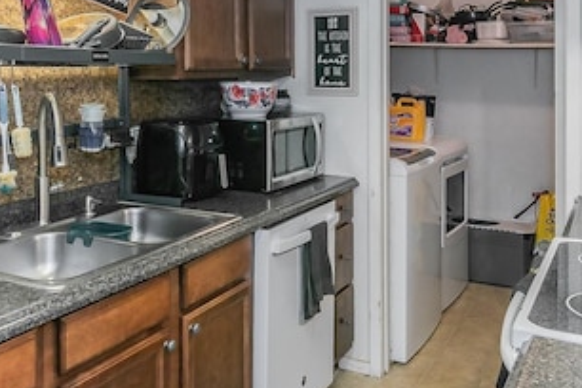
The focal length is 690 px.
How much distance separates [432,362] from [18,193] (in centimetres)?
215

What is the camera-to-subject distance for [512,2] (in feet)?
13.8

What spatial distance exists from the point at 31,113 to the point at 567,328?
1693 mm

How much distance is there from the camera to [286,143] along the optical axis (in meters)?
2.87

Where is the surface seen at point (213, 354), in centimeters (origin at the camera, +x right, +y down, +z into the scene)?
(-24, 50, 220)

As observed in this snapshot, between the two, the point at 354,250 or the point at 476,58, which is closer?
the point at 354,250

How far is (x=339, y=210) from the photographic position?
305 cm

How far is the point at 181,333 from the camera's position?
203 centimetres

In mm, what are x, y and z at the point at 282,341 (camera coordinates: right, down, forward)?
(-33, 531, 2526)

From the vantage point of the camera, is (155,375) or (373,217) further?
(373,217)

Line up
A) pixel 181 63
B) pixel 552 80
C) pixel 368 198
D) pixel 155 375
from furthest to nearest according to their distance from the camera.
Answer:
pixel 552 80, pixel 368 198, pixel 181 63, pixel 155 375

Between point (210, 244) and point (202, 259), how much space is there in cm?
5

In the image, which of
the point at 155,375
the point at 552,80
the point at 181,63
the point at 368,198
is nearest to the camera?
the point at 155,375

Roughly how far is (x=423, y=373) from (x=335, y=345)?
514 millimetres

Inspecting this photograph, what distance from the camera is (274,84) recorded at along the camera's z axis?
10.5ft

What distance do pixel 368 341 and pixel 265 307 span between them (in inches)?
40.1

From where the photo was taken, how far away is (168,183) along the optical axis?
2.50 meters

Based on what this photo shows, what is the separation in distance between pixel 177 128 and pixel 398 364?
1.67 m

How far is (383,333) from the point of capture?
3265 millimetres

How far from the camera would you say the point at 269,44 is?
3.04m

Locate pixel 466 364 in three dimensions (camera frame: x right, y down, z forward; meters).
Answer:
(0.84, 0.82, 3.40)

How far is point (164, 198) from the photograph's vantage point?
8.25 ft
